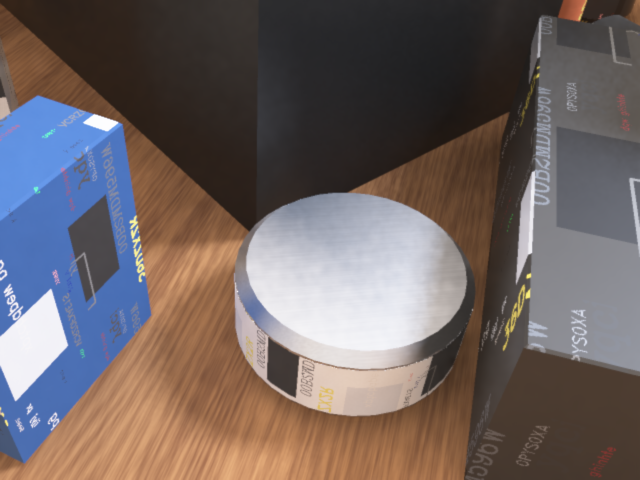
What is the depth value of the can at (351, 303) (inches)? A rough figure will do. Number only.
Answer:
9
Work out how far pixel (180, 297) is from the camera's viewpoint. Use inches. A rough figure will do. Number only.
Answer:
10
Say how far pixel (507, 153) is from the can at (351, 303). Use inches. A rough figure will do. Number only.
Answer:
5
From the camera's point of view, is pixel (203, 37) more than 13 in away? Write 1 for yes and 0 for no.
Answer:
0
